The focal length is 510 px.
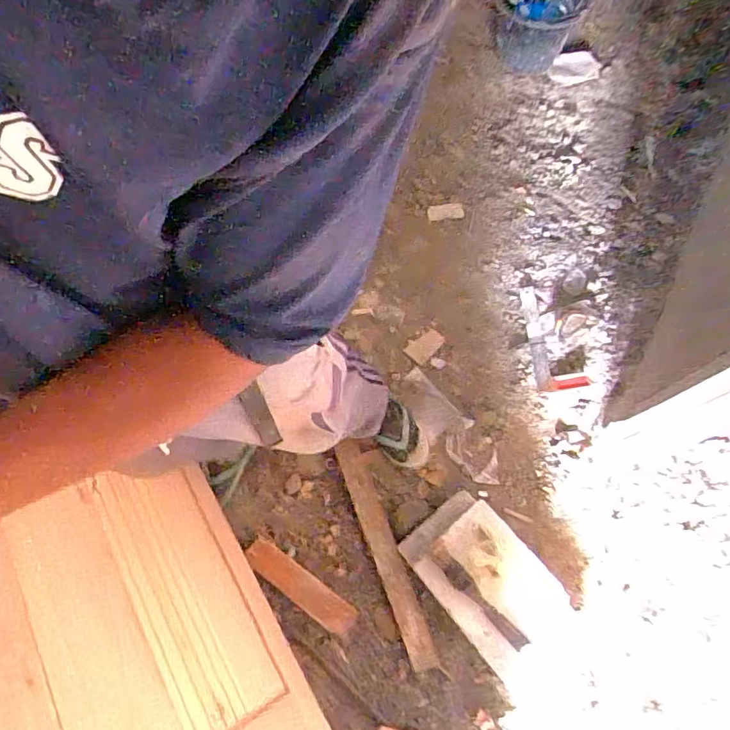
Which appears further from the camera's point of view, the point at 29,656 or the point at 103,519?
the point at 103,519

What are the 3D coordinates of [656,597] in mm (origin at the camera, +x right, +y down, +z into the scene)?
(598, 477, 1051)

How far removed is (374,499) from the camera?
3.869 ft

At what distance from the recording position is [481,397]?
1.290m

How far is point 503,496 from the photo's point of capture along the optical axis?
1.166 m

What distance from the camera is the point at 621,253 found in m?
1.301

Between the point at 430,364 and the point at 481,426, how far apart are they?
205mm

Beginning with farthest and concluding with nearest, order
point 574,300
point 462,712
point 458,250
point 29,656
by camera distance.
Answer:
point 458,250 → point 574,300 → point 462,712 → point 29,656

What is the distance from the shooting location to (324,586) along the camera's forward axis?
1.105 meters

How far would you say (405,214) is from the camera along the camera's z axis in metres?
1.564

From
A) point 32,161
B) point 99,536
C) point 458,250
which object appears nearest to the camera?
point 32,161

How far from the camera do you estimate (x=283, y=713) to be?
0.763m

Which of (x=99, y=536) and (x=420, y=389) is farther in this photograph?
(x=420, y=389)

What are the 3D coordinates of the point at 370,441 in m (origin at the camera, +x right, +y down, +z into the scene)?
(0.013, 0.185, 1.240)

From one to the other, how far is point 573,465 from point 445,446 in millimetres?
288

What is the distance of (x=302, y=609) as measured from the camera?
3.584 feet

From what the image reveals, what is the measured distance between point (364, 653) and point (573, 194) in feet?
4.071

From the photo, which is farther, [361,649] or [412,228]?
[412,228]

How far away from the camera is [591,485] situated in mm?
1118

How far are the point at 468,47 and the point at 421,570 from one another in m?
1.544

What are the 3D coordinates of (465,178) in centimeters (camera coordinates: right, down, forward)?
(29.9, -55.3, 151.9)

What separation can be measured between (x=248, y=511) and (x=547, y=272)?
3.091ft

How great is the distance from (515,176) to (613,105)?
0.350 m
